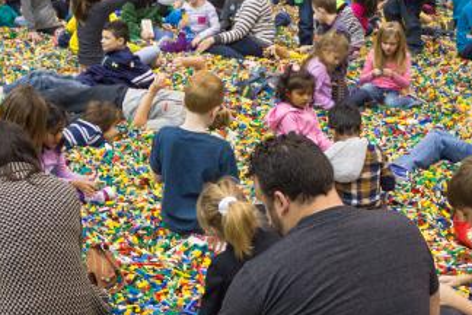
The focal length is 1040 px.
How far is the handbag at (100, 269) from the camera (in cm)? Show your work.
Edge pixels: (102, 245), (102, 287)
Actual size ≈ 23.0 cm
Size in the image = 287 − 245 = 42 px
Depth = focal length × actual size ÷ size in the image = 1040 × 23.0 ÷ 42 = 569.5 cm
